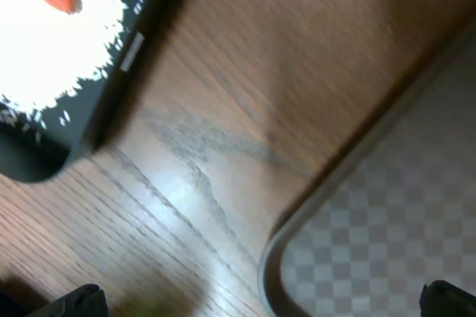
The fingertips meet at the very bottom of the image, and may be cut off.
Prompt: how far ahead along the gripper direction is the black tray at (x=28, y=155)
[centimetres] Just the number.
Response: 12.8

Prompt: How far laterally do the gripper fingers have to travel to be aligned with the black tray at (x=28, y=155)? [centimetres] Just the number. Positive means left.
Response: +14.6

